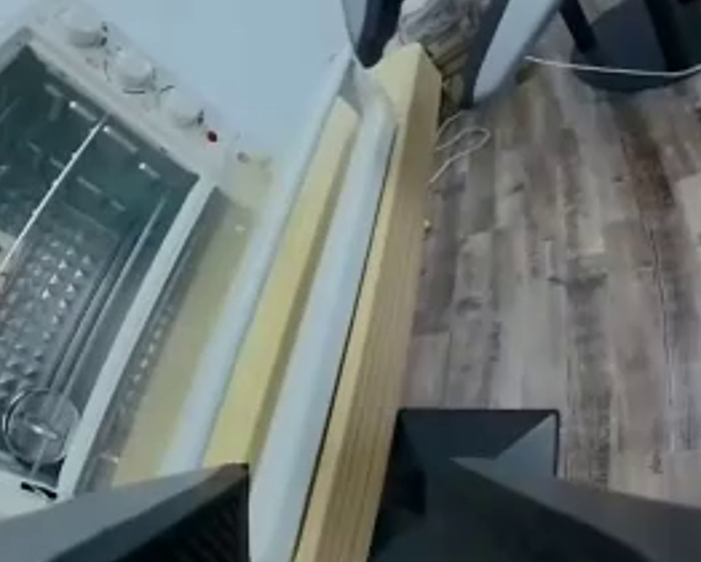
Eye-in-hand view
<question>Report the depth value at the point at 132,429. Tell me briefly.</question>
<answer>Relative to the camera, the point at 132,429 sits at a depth of 286mm.</answer>
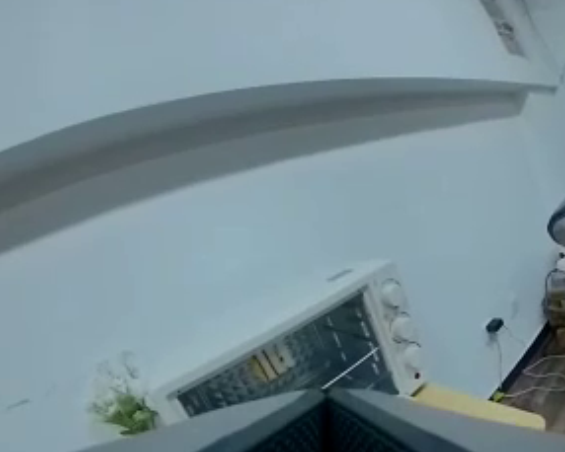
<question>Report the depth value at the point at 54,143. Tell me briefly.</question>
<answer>Relative to the camera, the point at 54,143 sits at a depth of 567mm.</answer>
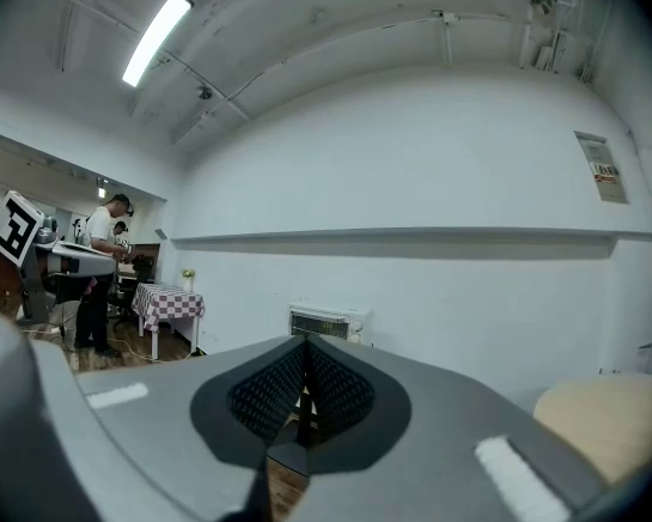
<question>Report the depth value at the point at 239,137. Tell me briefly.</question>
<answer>Relative to the camera, the point at 239,137 sits at a depth of 1883mm.</answer>
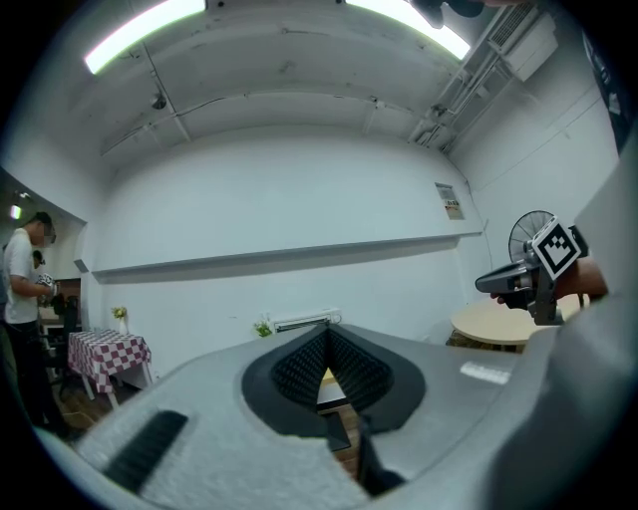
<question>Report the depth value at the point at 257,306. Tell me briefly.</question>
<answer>Relative to the camera, the point at 257,306 sits at a depth of 1156mm.</answer>
